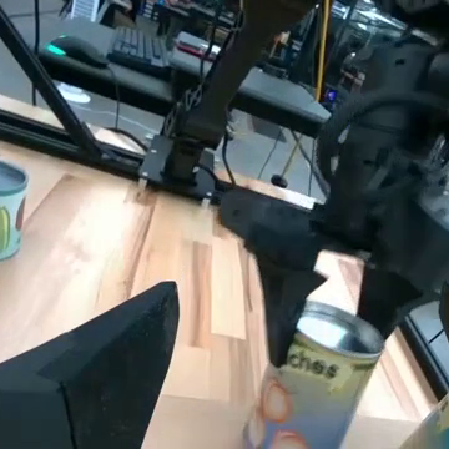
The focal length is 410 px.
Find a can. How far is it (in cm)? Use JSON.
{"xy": [312, 388], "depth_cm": 24.7}
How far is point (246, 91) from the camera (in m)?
1.004
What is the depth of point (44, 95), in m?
0.600
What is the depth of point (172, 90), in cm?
96.5
